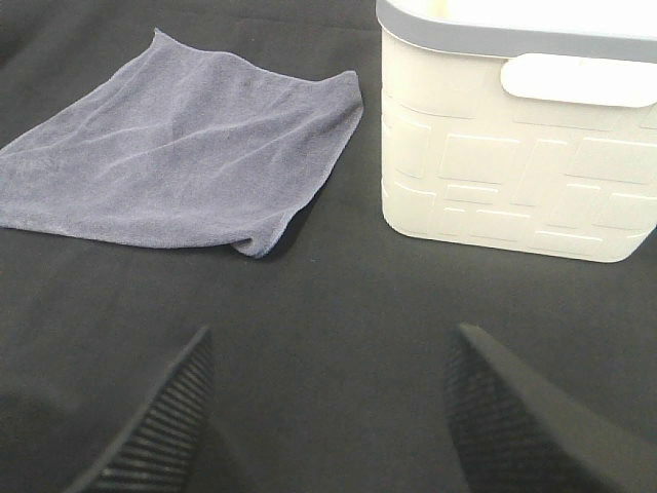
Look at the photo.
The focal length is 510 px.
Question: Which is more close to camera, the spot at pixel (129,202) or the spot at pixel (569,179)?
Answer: The spot at pixel (569,179).

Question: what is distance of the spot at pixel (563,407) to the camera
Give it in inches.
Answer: 3.4 inches.

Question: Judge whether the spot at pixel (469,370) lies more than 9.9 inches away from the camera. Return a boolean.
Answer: False

